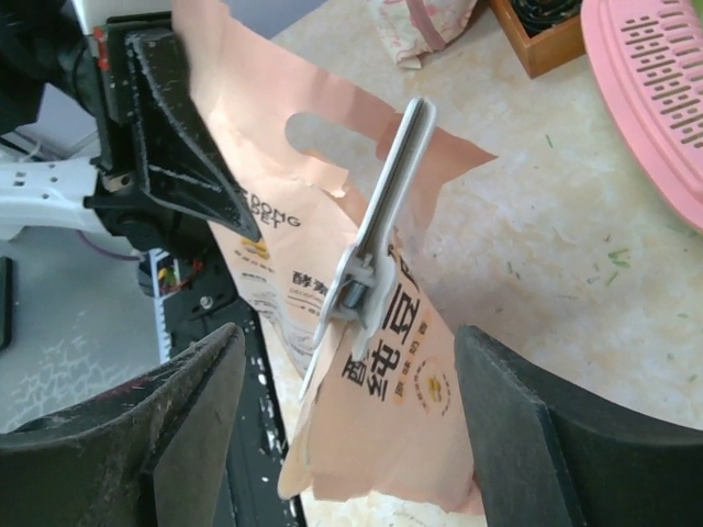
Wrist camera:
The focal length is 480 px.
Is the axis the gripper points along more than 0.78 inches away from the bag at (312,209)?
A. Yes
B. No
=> A
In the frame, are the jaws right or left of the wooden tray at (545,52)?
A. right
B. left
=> B
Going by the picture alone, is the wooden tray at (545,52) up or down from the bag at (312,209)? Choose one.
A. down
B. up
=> B
